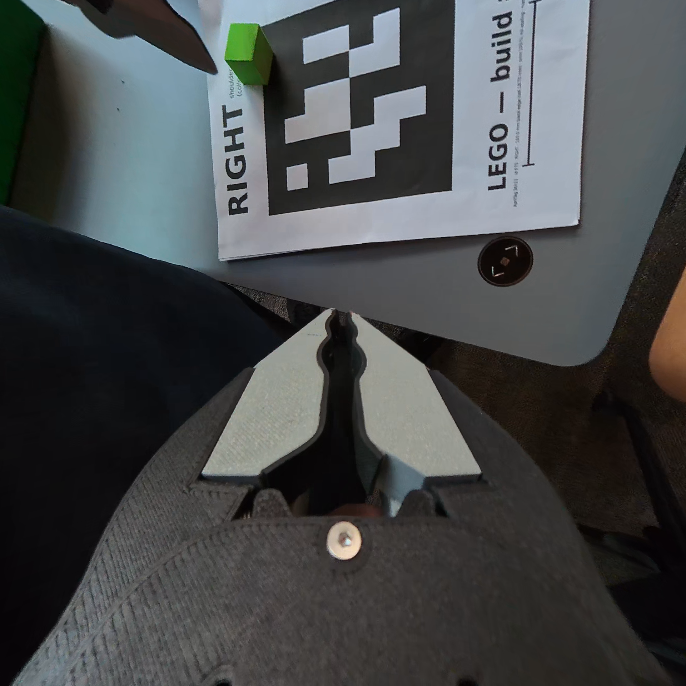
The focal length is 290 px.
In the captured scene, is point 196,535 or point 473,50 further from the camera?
point 473,50

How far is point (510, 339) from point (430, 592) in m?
0.20

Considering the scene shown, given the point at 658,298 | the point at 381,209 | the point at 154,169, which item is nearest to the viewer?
the point at 381,209

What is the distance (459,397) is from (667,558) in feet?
2.48

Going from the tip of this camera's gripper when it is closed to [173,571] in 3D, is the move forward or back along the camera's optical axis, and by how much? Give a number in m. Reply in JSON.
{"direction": "back", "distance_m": 0.107}

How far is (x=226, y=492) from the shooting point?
0.06 m

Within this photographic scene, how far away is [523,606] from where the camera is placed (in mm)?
43

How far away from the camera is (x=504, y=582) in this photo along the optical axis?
0.04m

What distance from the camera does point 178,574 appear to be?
1.80 inches

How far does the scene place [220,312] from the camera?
209 mm

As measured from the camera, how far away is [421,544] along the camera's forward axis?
49 millimetres

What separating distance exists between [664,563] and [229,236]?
0.83 meters

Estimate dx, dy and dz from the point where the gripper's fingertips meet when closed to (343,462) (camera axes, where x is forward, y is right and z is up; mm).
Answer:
(42, 1, -95)

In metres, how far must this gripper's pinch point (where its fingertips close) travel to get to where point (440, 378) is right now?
0.07

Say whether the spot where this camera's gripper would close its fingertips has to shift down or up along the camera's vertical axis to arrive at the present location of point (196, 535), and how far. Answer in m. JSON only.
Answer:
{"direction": "down", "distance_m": 0.050}

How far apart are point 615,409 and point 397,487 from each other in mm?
974

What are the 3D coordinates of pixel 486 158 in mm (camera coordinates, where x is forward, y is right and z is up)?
(202, 101, 130)

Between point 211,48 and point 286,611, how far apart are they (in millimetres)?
380

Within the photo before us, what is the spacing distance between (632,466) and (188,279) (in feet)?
3.61

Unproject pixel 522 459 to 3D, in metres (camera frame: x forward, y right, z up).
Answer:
(0.068, 0.042, -0.028)

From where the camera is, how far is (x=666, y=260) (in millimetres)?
708

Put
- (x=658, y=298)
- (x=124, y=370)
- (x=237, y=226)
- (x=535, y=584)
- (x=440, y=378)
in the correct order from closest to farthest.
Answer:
(x=535, y=584)
(x=440, y=378)
(x=124, y=370)
(x=237, y=226)
(x=658, y=298)

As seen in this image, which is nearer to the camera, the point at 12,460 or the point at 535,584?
the point at 535,584

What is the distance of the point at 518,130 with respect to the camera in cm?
19.4

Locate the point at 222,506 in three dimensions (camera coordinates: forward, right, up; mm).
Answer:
(58, -24, -33)

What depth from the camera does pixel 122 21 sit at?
0.17 m
